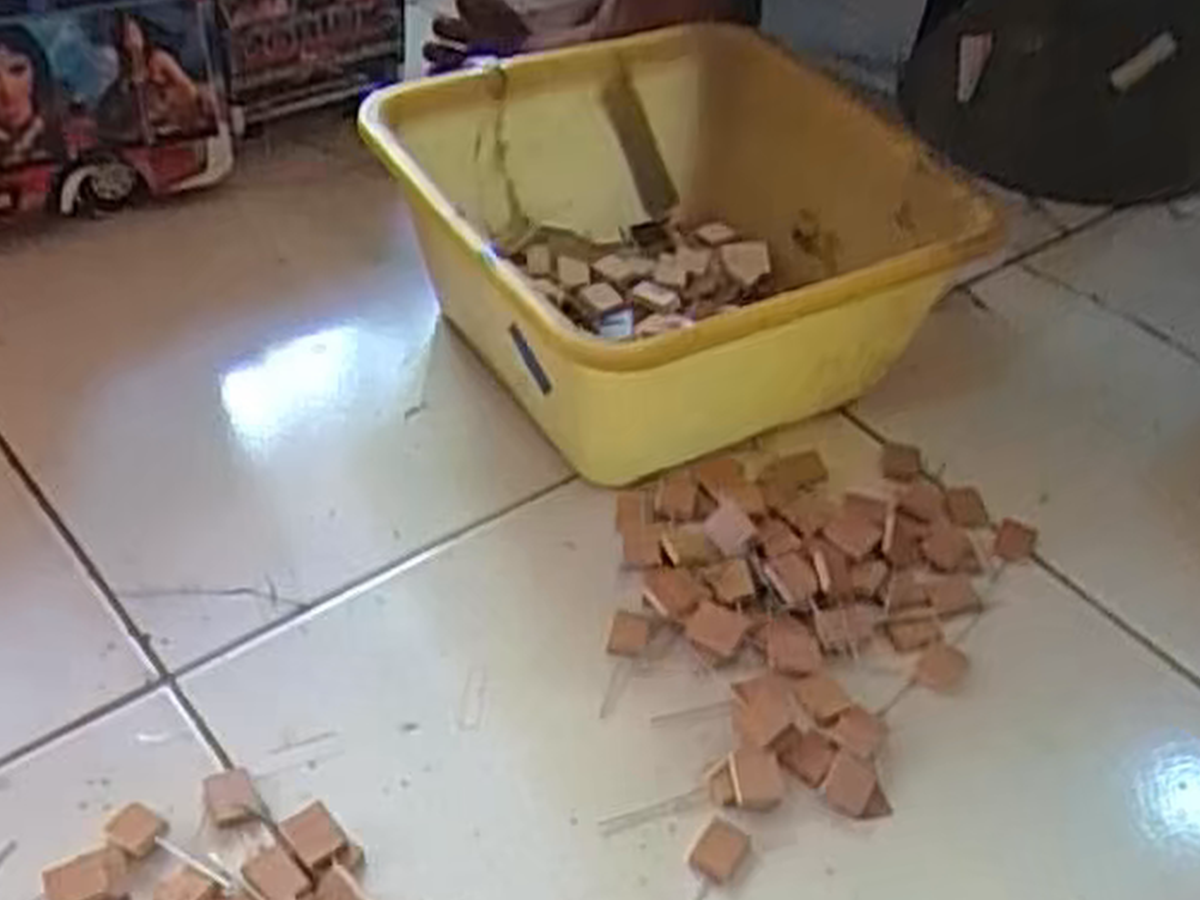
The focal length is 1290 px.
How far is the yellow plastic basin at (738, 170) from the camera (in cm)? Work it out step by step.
Edges: (446, 322), (926, 149)
Real span ≈ 28.8 cm
Span in the image = √((926 - 446)² + (322 - 149)²) = 510 px
Distance from the camera = focal length × real span / span in the image = 1290 × 28.8 / 510 = 72.8 cm
